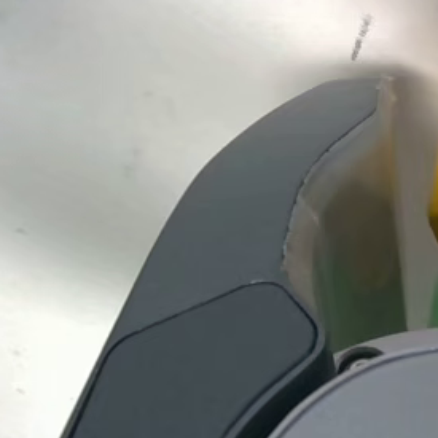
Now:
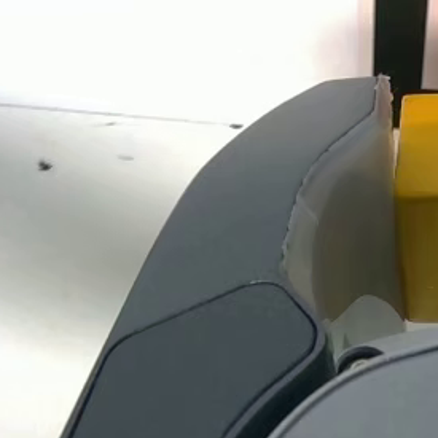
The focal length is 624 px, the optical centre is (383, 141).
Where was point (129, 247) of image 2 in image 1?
out of view
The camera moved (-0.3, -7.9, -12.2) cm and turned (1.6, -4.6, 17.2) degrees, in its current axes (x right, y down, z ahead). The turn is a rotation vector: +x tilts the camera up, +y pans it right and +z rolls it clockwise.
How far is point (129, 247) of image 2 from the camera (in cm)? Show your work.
Match in image 1: out of view, so can't triangulate
Depth by eye ≈ 28.3 cm
